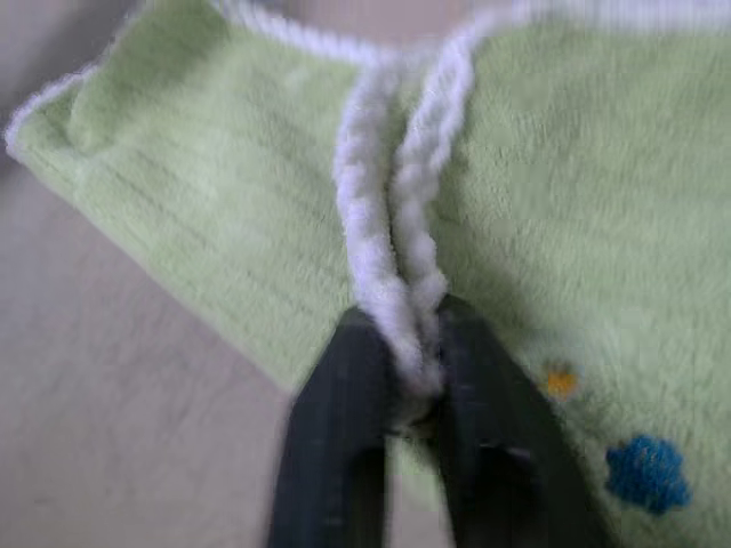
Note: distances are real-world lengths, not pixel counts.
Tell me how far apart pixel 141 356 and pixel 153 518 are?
5.5cm

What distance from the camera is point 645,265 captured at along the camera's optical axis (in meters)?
0.091

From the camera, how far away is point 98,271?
7.21 inches

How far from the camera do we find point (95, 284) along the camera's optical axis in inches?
7.18

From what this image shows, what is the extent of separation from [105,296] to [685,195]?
192mm

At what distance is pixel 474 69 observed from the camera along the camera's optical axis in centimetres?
11.2

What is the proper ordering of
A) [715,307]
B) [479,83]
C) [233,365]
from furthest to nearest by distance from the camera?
[233,365] → [479,83] → [715,307]

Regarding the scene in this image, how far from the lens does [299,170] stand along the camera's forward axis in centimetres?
12.5

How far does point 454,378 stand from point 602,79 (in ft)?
0.275

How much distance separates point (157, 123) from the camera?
6.47 inches

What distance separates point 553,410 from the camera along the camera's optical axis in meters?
0.066

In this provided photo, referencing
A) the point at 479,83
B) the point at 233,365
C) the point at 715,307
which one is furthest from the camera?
the point at 233,365

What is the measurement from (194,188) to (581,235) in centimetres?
11.4

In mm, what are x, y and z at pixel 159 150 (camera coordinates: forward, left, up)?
(159, 71, 44)

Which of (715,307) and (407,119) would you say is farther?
(407,119)

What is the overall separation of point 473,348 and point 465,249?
33 millimetres

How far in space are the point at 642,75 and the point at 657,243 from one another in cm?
4.1

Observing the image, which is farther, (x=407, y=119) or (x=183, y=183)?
(x=183, y=183)

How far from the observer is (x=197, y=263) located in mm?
142

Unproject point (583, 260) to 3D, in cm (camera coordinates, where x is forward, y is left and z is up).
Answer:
(9.6, -4.8, 0.3)

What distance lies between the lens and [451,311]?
0.254 ft

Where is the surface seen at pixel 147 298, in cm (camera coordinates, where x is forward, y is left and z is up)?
(16.8, 7.9, -0.9)

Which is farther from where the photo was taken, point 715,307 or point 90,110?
point 90,110
